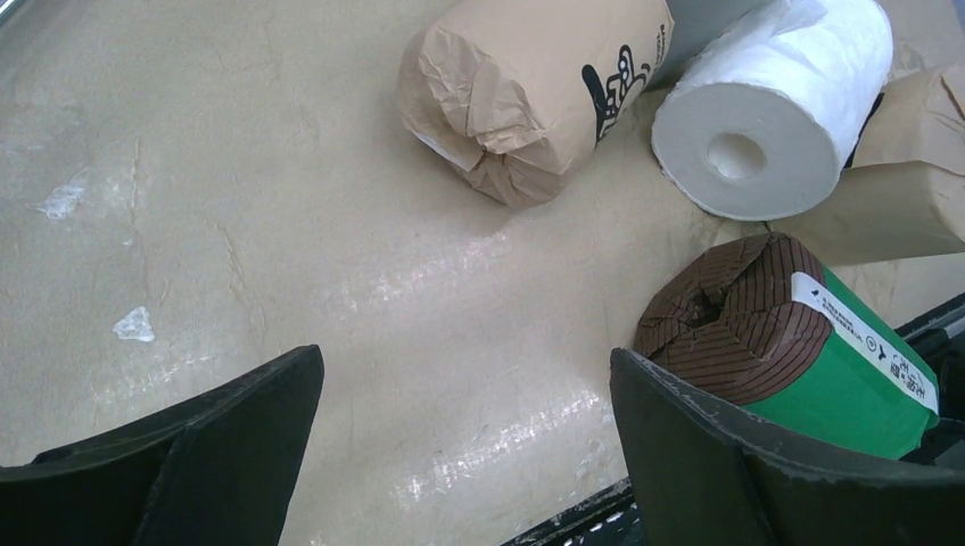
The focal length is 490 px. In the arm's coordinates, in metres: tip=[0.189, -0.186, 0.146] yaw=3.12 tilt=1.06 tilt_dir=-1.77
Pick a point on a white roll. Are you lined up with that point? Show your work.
White roll: pixel (761, 114)
Where the gripper would land if lowered straight down: (400, 363)
Error right in the image: about 0.179 m
Error up in the image: about 0.135 m
Image right, in the arm's axes = (cos(yaw), sin(yaw)) = (cos(3.12), sin(3.12)) = (-1.000, 0.022)
Image up, in the arm's axes = (-sin(yaw), cos(yaw)) = (-0.022, -1.000)
Move = error right * image right + error up * image up = 0.179 * (-1.000, 0.022) + 0.135 * (-0.022, -1.000) = (-0.182, -0.131) m
Target = tip + move = (0.189, -0.186) + (-0.182, -0.131) = (0.007, -0.317) m
Distance to move = sqrt((-0.182)^2 + (-0.131)^2) = 0.224 m
Lined up (within 0.02 m)? 0.224 >= 0.02, so no
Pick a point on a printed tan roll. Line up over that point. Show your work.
Printed tan roll: pixel (524, 71)
Where the gripper would land if lowered straight down: (400, 363)
Error right in the image: about 0.034 m
Error up in the image: about 0.124 m
Image right, in the arm's axes = (cos(yaw), sin(yaw)) = (cos(3.12), sin(3.12)) = (-1.000, 0.022)
Image up, in the arm's axes = (-sin(yaw), cos(yaw)) = (-0.022, -1.000)
Move = error right * image right + error up * image up = 0.034 * (-1.000, 0.022) + 0.124 * (-0.022, -1.000) = (-0.037, -0.123) m
Target = tip + move = (0.189, -0.186) + (-0.037, -0.123) = (0.152, -0.309) m
Distance to move = sqrt((-0.037)^2 + (-0.123)^2) = 0.128 m
Already lined up (within 0.02 m)? 0.128 >= 0.02, so no
